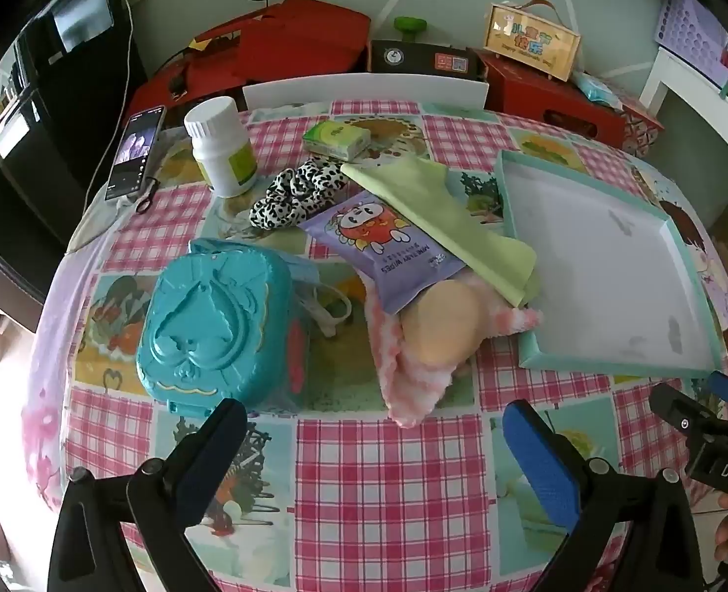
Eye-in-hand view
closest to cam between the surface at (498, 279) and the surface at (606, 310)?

surface at (498, 279)

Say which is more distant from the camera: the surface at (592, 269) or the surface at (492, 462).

surface at (592, 269)

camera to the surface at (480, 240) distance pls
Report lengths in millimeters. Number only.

204

